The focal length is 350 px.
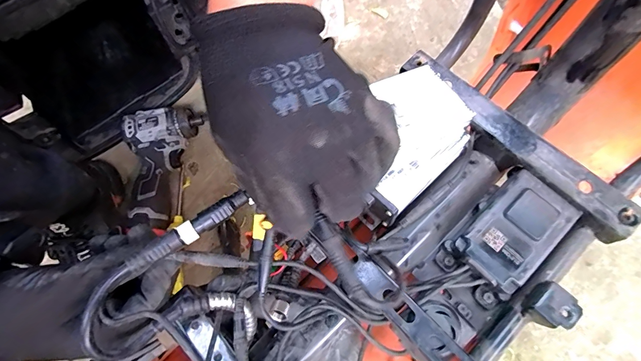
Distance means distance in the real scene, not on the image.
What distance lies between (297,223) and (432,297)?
155mm

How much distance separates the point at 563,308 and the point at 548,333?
11.89 inches

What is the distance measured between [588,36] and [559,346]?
0.420 m

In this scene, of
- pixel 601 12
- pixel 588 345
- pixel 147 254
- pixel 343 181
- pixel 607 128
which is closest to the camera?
pixel 343 181

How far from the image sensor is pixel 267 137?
0.164m

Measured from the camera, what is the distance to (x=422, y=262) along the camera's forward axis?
1.025 ft

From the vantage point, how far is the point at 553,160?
0.959 feet

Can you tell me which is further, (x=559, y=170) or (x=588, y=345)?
(x=588, y=345)

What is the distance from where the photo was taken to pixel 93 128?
55.0 centimetres

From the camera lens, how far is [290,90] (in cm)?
16.7

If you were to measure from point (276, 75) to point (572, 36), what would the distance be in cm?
27.1

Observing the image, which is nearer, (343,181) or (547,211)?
(343,181)

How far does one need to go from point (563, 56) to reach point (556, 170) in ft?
0.313

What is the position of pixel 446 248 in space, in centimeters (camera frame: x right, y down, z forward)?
(10.9, 5.9, 30.5)

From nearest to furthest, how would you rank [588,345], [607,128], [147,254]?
[147,254], [607,128], [588,345]

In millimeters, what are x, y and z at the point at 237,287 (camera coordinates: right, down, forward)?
(-65, 84, 276)

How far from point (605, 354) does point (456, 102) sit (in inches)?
17.64

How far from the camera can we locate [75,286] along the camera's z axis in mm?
232

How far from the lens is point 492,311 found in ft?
0.959

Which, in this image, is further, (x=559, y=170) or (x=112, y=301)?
(x=559, y=170)

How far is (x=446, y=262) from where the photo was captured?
30.2 cm

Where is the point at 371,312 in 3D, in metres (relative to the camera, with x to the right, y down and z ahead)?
(0.039, 0.102, 0.273)

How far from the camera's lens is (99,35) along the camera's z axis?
59.9 cm
